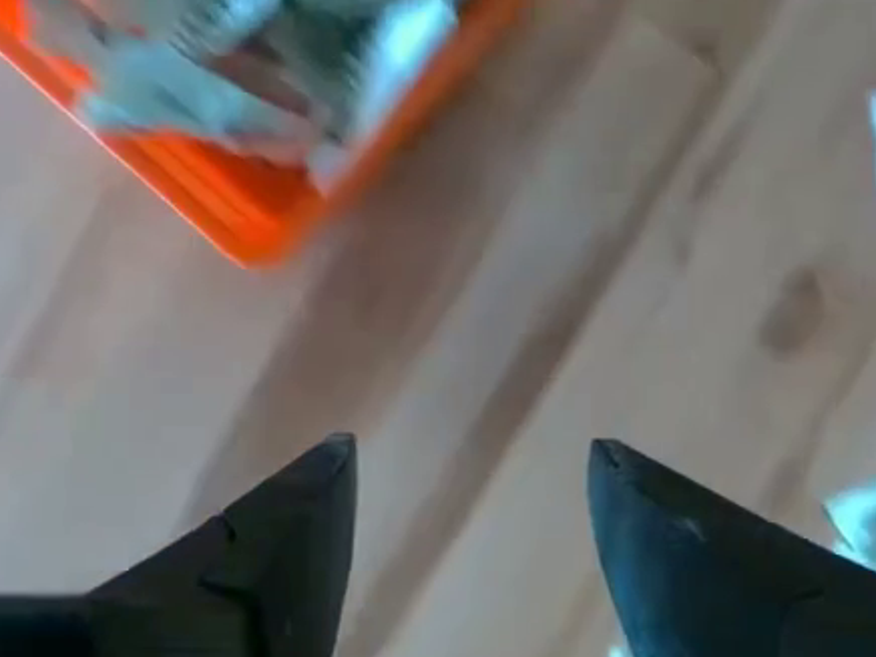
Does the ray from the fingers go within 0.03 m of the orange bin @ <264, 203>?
No.

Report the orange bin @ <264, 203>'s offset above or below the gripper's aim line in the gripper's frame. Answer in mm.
31 up

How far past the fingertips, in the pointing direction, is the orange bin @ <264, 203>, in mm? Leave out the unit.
120

